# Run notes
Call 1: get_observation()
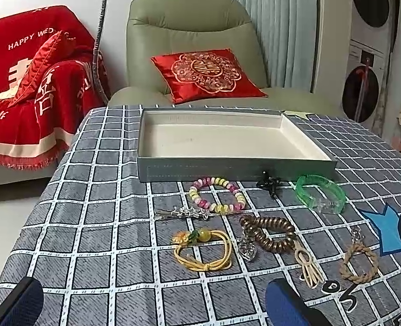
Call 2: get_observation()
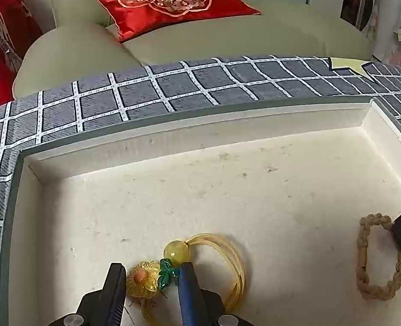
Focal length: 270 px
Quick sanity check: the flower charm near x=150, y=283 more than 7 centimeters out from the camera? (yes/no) yes
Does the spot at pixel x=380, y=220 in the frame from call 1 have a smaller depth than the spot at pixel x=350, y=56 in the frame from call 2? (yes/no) yes
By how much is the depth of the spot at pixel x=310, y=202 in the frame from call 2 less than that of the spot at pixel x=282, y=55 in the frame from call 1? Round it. 126 centimeters
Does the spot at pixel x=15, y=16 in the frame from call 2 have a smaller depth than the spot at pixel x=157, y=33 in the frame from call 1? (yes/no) yes
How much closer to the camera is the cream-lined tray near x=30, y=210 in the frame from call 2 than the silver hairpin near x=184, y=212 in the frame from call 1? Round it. 16 centimeters
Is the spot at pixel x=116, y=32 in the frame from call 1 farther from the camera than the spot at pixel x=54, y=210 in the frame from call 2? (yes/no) yes
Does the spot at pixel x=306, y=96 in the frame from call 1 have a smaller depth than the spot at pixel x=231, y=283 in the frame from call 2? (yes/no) no
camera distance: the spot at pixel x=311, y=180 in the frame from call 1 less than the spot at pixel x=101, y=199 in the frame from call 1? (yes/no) no
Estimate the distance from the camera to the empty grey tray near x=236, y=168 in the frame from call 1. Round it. 34 centimeters
